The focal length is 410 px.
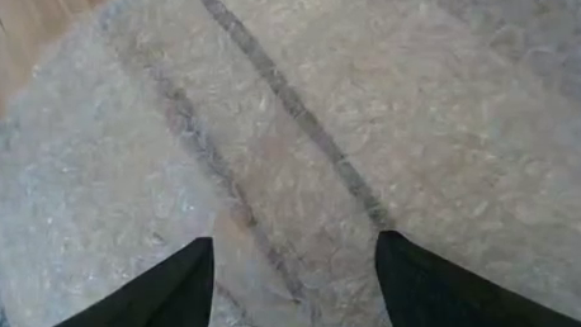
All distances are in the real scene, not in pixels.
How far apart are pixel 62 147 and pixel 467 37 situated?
148 millimetres

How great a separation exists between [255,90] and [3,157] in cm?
12.0

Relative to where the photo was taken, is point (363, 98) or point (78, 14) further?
point (78, 14)

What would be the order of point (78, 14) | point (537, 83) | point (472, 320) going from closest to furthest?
point (472, 320) → point (537, 83) → point (78, 14)

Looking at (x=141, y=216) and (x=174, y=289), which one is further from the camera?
(x=141, y=216)

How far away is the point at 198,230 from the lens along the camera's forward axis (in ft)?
0.423

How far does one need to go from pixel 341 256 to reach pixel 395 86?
0.163 ft

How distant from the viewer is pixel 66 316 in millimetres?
138

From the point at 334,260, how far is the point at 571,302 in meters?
0.054

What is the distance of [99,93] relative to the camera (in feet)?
0.523

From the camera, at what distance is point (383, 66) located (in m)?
0.122

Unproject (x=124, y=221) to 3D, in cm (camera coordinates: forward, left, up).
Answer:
(14.0, 5.8, -2.0)

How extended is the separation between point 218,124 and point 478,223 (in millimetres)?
82

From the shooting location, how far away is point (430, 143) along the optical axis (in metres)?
0.112

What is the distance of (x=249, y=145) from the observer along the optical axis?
130 millimetres

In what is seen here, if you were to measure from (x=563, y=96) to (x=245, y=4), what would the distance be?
0.099 meters

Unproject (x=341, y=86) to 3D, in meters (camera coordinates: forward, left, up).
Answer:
(0.125, -0.015, 0.023)

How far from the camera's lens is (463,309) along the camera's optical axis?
70 millimetres

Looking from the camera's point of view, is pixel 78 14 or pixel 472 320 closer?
pixel 472 320

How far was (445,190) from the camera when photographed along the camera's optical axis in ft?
0.352

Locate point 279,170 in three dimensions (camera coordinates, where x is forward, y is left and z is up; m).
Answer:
(0.125, 0.003, -0.002)

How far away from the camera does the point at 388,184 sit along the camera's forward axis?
0.370 feet

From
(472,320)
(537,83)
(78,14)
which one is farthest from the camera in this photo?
(78,14)
